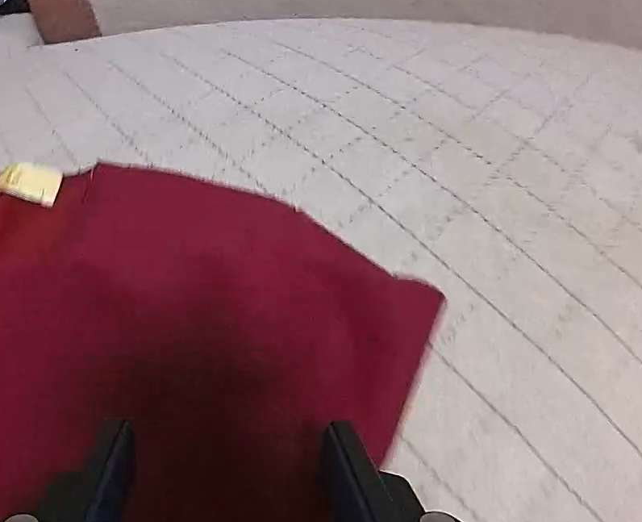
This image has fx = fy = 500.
Query: Could you estimate how far the point at column 94, row 206 is from the camera? No need to be exact. Tell me briefly.
Result: Looks like 0.22 m.
Query: Out of the point at column 214, row 71 and the point at column 331, row 136, which one is the farther away? Answer in a sentence.
Result: The point at column 214, row 71, it's more distant.
Query: Which one is more in the foreground, the point at column 81, row 172 or the point at column 214, row 238? Tell me briefly.
Result: The point at column 214, row 238, it seems.
Query: Which is nearest the camera out of the point at column 342, row 200 and the point at column 184, row 351? Answer in a sentence.
Result: That would be the point at column 184, row 351.
Query: I need the actual distance from the point at column 342, row 200 to the point at column 214, row 238, not the on-screen one. No need to be exact. Tell me briefly.
Result: About 0.07 m, straight-line.
